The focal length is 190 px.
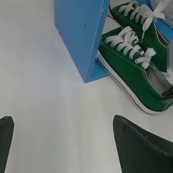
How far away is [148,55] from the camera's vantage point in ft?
1.227

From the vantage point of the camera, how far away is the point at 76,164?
35.4 centimetres

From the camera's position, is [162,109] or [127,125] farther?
[162,109]

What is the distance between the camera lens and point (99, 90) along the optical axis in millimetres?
438

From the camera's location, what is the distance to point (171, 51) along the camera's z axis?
241 millimetres

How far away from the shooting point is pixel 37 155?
35.2 cm

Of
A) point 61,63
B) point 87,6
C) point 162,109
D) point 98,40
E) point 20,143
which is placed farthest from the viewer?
point 61,63

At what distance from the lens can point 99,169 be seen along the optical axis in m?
0.356

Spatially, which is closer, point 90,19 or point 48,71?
point 90,19

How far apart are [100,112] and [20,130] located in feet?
0.555

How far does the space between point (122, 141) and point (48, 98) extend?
306mm

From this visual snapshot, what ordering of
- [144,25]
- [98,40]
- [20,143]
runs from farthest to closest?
[144,25] > [20,143] > [98,40]

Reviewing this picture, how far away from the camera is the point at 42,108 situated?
40.1cm

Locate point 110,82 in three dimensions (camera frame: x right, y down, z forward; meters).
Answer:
(0.054, -0.010, 0.454)

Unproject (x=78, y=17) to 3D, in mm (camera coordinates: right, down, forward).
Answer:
(-16, -126, 362)

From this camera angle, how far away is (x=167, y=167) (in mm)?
74

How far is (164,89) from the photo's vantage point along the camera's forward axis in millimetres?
396

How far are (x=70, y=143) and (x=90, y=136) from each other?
43 mm

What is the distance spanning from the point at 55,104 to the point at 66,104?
2.4 centimetres

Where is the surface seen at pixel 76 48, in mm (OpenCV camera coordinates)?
(-24, -82, 424)

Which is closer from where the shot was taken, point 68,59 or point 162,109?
point 162,109

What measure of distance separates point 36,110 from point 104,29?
23.0cm

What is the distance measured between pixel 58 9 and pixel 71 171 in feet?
1.165
